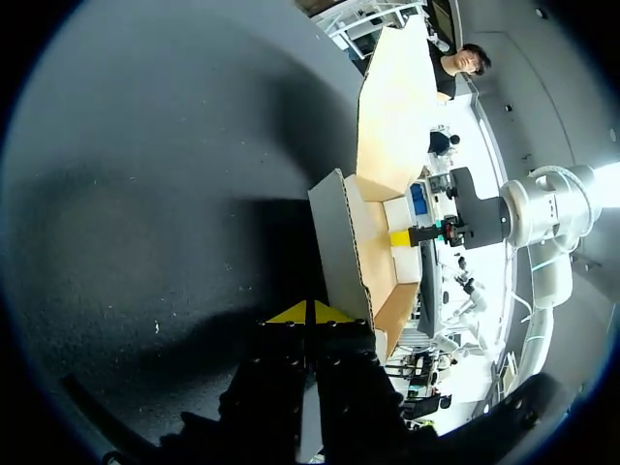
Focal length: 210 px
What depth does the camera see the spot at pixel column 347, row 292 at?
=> approx. 10.0cm
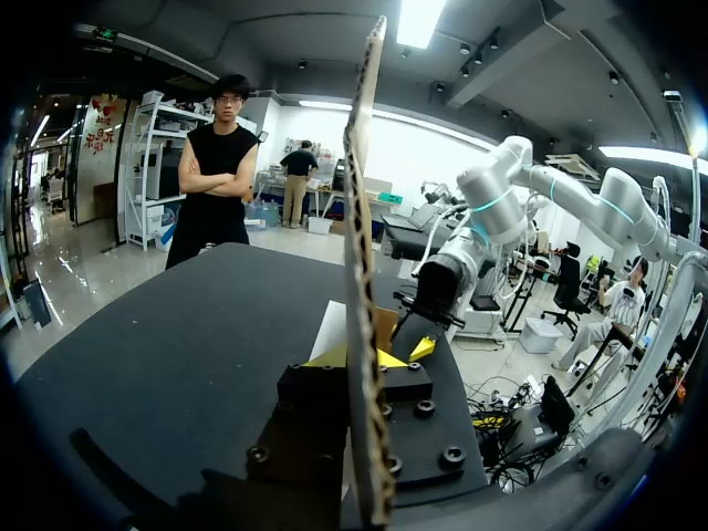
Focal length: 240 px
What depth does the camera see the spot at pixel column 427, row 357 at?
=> approx. 37.9cm
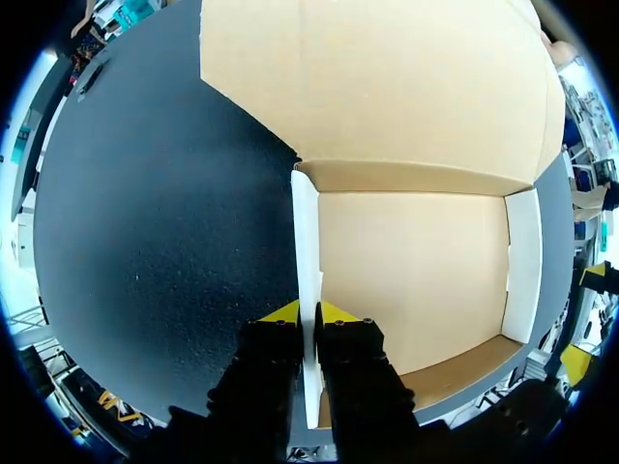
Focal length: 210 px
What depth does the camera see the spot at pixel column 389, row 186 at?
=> approx. 11.0cm
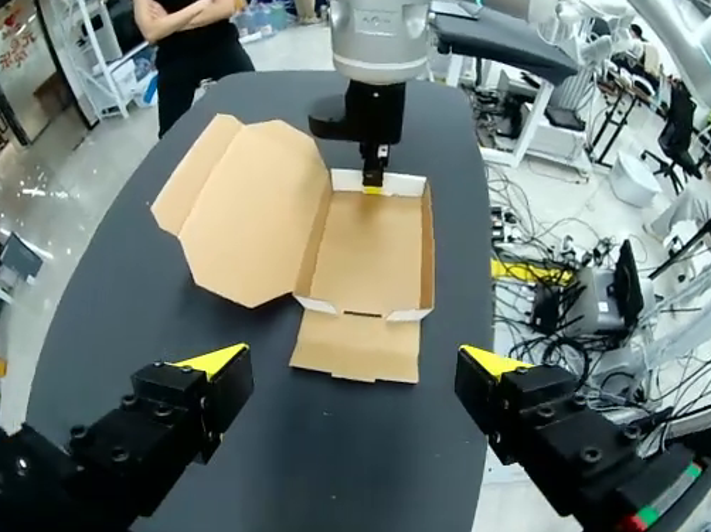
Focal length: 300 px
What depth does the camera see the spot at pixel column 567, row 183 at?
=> approx. 152.7cm
